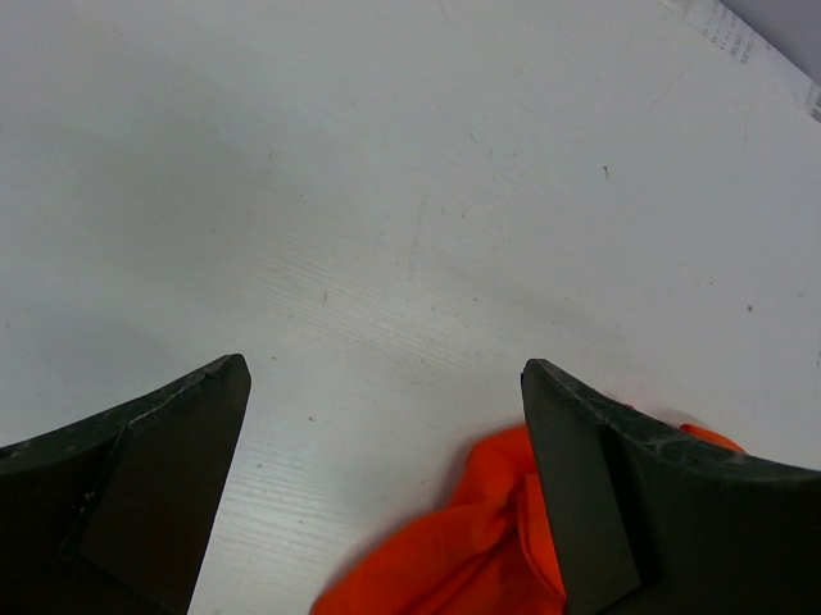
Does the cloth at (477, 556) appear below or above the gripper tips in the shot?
Below

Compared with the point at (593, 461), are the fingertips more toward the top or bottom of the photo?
Top

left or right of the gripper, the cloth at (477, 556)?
Right

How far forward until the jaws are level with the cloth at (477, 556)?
Approx. 0.8 centimetres

